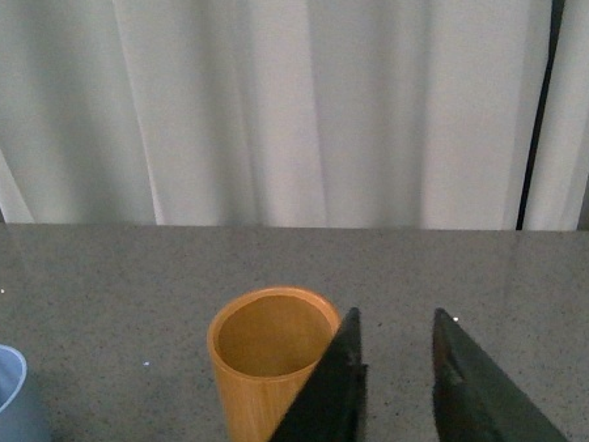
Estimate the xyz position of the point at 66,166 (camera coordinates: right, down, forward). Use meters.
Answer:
(-0.285, -0.069, 0.678)

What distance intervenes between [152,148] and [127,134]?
0.053 metres

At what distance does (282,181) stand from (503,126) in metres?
0.264

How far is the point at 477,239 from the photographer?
2.016 ft

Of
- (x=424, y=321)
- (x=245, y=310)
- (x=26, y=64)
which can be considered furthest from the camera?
(x=26, y=64)

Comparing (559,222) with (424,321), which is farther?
(559,222)

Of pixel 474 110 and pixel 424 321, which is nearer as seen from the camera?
pixel 424 321

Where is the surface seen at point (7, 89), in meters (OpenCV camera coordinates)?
(-0.323, -0.149, 0.611)

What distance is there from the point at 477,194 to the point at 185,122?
1.160 ft

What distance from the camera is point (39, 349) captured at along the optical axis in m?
0.516

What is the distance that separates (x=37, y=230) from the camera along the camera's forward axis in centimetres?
70.1

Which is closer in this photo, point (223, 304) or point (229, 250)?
point (223, 304)

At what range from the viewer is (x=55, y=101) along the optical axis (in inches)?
24.88

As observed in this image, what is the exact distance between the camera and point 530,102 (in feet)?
1.794

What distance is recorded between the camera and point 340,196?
2.097 feet

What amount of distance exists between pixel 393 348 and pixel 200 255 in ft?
0.858

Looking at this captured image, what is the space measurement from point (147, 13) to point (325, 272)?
330 millimetres

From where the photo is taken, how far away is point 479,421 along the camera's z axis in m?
0.073

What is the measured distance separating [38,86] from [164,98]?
0.149 metres

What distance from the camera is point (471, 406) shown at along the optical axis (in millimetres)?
75

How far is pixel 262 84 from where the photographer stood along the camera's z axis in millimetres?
573

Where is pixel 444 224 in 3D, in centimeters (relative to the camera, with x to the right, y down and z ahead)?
(18.9, 0.4, 64.3)

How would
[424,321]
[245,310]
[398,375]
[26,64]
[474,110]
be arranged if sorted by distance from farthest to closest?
1. [26,64]
2. [474,110]
3. [424,321]
4. [398,375]
5. [245,310]
